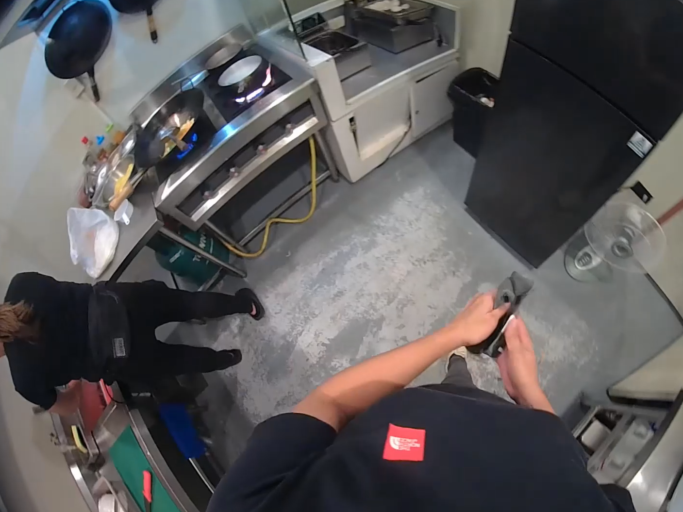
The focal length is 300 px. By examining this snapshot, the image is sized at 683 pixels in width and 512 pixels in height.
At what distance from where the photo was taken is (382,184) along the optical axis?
1691mm

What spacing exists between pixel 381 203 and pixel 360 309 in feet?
2.007

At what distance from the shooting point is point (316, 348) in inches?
57.70

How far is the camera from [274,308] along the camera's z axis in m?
1.601

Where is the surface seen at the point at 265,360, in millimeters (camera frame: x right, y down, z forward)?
(-423, 551, 1501)

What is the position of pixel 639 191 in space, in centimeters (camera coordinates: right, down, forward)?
(139.8, -34.1, 85.3)

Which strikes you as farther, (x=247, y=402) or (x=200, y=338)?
(x=200, y=338)

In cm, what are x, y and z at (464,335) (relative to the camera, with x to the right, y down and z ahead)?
(17.1, 11.2, 38.5)

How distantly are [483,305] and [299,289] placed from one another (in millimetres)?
1270

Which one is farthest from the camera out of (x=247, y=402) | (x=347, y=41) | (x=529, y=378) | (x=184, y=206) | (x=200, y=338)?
(x=200, y=338)

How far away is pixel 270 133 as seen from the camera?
110.4 centimetres

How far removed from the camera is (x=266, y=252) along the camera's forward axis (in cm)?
174.7

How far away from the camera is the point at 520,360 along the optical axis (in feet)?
1.123

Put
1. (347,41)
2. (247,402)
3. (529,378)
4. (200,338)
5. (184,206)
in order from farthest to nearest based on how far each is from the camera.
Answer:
(200,338), (247,402), (347,41), (184,206), (529,378)

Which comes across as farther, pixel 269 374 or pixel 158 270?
pixel 158 270

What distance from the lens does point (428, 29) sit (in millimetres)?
1235

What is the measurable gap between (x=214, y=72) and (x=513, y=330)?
153.2 cm

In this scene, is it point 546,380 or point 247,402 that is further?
point 247,402

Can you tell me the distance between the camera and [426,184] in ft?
5.378

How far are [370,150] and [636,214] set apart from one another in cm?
142.0

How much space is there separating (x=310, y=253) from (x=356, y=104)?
0.829 m

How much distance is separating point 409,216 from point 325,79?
86.3 cm

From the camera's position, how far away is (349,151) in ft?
4.905
